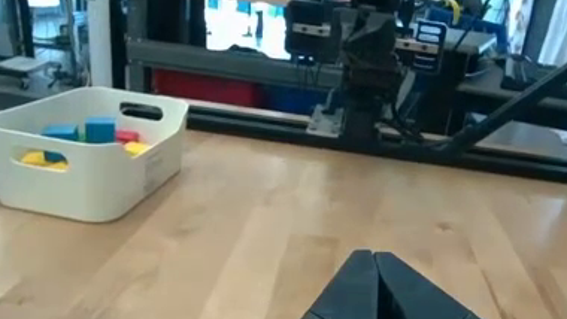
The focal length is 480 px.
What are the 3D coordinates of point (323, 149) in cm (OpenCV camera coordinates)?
(6.2, -1.4, 74.5)

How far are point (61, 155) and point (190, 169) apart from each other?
0.18 meters

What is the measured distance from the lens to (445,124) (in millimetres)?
1081

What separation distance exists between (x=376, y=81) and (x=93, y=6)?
7.848 ft

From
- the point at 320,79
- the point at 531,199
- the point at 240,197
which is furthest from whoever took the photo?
the point at 320,79

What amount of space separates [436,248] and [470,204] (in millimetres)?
144

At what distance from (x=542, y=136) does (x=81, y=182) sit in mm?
815

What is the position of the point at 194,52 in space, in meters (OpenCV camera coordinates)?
(-0.433, -0.523, 2.492)

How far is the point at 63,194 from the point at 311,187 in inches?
10.79

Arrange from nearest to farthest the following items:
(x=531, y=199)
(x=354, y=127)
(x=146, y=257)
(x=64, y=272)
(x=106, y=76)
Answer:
(x=64, y=272) < (x=146, y=257) < (x=531, y=199) < (x=354, y=127) < (x=106, y=76)

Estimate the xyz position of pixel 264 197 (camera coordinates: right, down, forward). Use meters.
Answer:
(-0.020, 0.044, 0.558)

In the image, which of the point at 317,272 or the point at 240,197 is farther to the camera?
the point at 240,197

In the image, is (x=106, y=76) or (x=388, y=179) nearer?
(x=388, y=179)

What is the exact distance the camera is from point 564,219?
1.873ft

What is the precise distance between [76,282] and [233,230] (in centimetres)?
15.0

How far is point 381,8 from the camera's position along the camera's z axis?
56.0 centimetres

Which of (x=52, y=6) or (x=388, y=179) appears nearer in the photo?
(x=388, y=179)

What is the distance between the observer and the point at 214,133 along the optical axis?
2.509ft

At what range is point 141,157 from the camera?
1.624 ft

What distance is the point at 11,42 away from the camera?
4.70 m

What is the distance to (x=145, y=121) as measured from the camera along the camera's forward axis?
626 mm

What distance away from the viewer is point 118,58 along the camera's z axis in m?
2.78

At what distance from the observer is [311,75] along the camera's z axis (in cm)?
226.7
